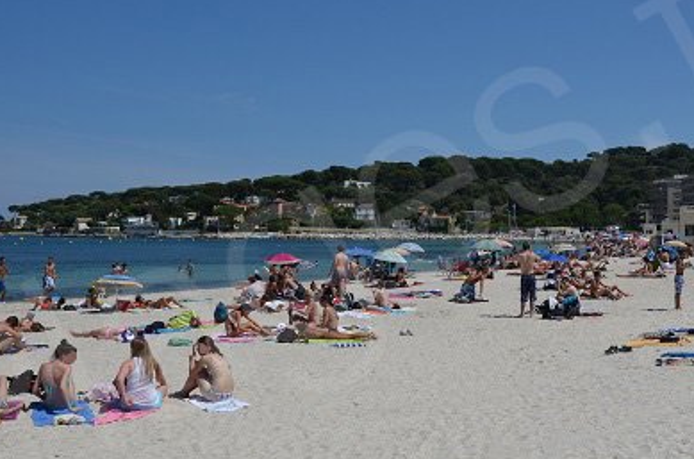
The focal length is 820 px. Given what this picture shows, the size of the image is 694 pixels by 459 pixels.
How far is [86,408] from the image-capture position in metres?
7.74

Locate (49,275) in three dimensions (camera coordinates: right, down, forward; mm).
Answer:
(-7860, 1227, 21672)

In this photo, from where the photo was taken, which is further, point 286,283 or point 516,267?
point 516,267

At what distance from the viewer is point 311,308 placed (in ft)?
42.6

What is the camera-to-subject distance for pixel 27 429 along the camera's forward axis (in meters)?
7.22

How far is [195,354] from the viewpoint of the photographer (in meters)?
9.06

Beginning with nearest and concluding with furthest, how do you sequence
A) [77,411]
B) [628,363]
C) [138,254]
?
[77,411], [628,363], [138,254]

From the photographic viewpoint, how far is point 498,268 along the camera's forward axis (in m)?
37.1

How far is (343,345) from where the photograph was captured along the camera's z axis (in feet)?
39.1

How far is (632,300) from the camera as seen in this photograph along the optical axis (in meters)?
19.2

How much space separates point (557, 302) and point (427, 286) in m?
10.1

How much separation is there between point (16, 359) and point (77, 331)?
10.9 feet

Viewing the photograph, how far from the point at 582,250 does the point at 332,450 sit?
153 feet

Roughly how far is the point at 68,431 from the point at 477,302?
44.5ft

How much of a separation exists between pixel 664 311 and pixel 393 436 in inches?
446

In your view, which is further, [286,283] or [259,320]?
[286,283]

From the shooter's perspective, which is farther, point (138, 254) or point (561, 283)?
point (138, 254)

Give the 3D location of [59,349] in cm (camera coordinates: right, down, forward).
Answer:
(-275, 115, 788)

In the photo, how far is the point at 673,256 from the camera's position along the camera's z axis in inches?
1406

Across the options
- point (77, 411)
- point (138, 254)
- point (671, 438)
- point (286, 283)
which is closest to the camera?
point (671, 438)

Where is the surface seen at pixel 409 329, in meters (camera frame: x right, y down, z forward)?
(1.08, 1.73, 14.18)

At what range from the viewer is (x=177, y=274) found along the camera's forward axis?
42.0 m

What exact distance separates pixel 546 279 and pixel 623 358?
45.3ft
